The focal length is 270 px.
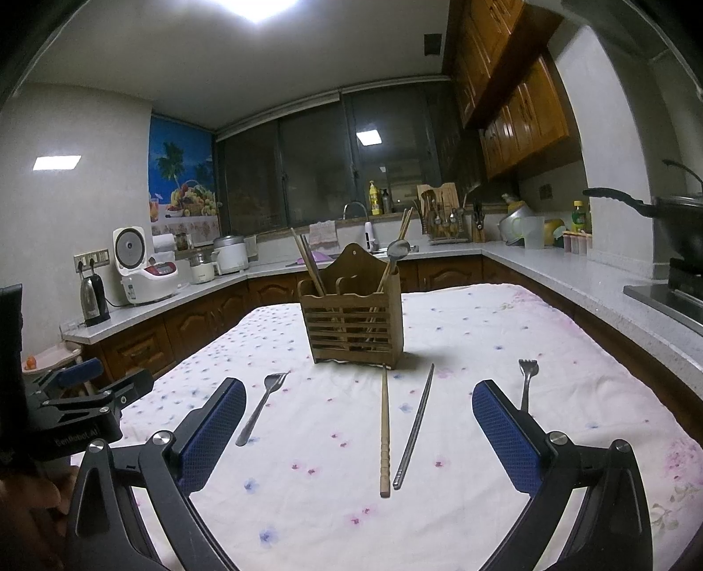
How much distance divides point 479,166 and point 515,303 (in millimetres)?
1730

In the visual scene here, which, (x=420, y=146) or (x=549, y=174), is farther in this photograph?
(x=420, y=146)

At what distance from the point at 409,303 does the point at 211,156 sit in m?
2.593

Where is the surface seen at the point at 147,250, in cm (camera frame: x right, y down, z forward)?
(-135.0, -25.4, 143.2)

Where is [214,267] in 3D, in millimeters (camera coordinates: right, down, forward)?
(-938, -134, 1708)

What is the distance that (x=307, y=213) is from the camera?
7.438 feet

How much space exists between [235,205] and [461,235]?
6.690 feet

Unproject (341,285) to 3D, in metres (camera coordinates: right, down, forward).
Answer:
(-0.014, 0.000, 0.405)

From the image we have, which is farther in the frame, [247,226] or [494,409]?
[247,226]

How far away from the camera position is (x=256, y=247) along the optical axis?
2252 millimetres

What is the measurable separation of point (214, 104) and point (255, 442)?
2.553 meters

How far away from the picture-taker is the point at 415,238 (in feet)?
6.261

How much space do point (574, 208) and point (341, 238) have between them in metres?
1.594

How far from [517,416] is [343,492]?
0.599ft

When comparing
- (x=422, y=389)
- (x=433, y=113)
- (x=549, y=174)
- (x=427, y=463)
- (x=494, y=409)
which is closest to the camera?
(x=494, y=409)

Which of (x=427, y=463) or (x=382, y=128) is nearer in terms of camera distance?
(x=427, y=463)

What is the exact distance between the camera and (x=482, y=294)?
0.649 meters

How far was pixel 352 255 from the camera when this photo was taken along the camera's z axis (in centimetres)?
45.0

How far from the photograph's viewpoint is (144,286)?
1.070 meters

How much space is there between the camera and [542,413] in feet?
0.712

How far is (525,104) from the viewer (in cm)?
86.0

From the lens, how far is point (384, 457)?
21.8 centimetres

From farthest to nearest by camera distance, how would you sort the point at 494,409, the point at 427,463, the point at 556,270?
1. the point at 556,270
2. the point at 427,463
3. the point at 494,409
